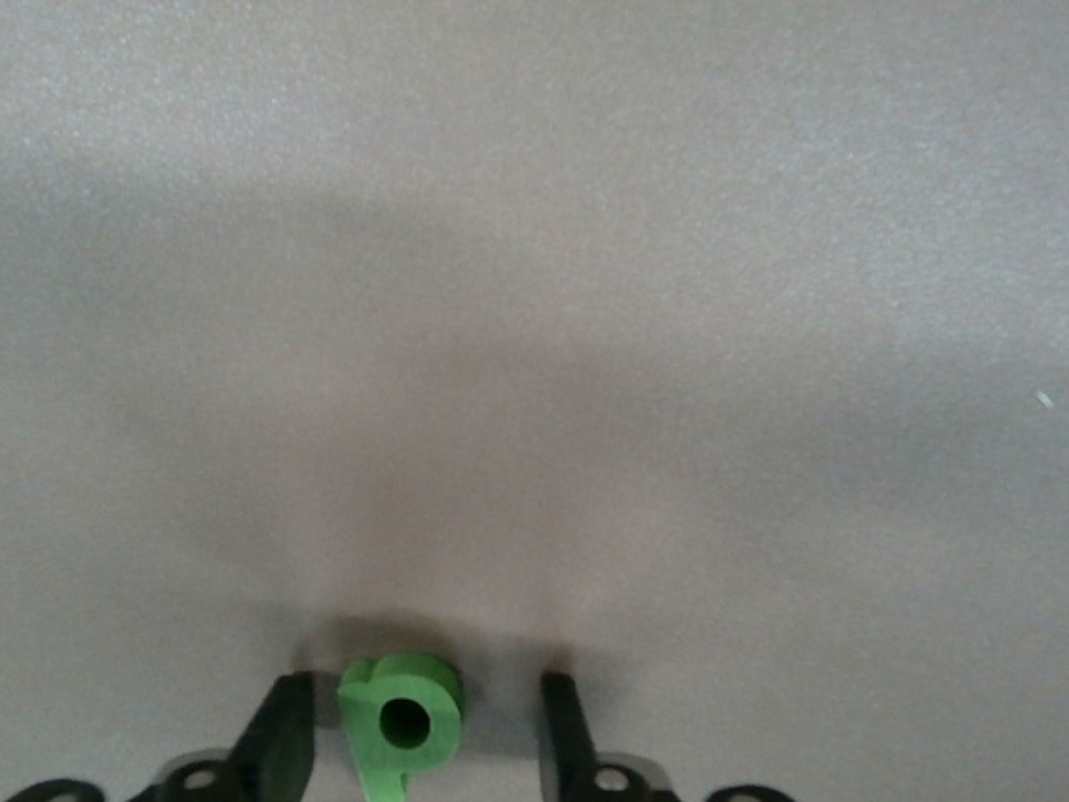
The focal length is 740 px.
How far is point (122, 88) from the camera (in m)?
0.124
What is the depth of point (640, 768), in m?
0.155
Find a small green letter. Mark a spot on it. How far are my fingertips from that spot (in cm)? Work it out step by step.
Where the fingertips would meet: at (421, 742), depth ≈ 16.4 cm
Small green letter: at (399, 702), depth ≈ 15.3 cm
Forward = object depth − fingertip depth = 15.3 − 16.4 = -1.1 cm
Right of the fingertips ≈ -0.4 cm
Down from the fingertips ≈ -1.3 cm
Straight-line distance = √(forward² + right² + down²) = √((-1.1)² + (-0.4)² + (-1.3)²) = 1.7 cm
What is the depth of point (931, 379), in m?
0.132
